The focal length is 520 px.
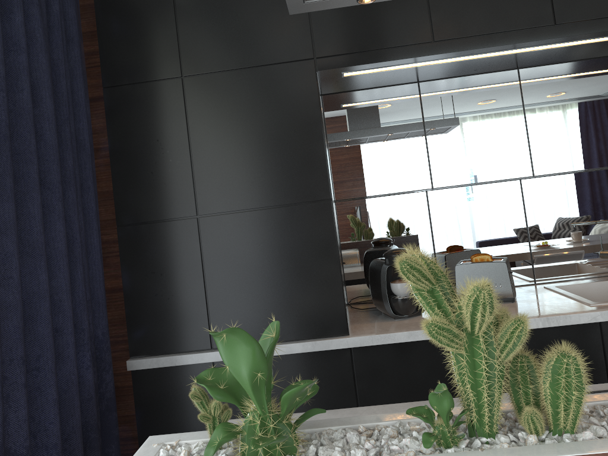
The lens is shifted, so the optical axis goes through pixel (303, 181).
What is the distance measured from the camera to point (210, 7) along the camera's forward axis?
2.26 metres

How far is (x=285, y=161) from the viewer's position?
2202 mm

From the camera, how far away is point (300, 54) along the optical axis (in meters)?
2.22

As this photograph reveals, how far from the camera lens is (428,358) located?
83.6 inches

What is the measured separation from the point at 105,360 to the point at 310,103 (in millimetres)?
1338

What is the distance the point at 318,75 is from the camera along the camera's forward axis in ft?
7.51

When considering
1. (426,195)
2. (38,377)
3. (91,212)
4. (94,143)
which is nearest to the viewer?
(38,377)

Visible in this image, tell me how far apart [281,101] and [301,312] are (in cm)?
89

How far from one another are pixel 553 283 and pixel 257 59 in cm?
189

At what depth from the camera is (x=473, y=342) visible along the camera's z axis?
2.30 ft

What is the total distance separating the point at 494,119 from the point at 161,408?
2.04 meters

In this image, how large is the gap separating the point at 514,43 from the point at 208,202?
1432 mm

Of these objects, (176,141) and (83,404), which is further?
(176,141)

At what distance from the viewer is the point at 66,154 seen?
1969mm

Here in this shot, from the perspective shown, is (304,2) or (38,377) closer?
(304,2)

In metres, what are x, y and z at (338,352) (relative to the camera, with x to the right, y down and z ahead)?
(0.14, 0.70, 2.15)

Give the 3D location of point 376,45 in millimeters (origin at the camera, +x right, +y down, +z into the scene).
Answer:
(302, -569, 2198)

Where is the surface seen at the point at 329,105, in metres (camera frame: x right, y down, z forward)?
(0.13, -0.38, 2.68)

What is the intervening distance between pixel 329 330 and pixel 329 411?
2.54ft

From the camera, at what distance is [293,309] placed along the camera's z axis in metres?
2.17

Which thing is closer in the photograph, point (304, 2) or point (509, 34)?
point (304, 2)

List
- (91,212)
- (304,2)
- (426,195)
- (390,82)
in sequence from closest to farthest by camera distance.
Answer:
(304,2), (91,212), (390,82), (426,195)

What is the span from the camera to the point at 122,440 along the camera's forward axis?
220 centimetres
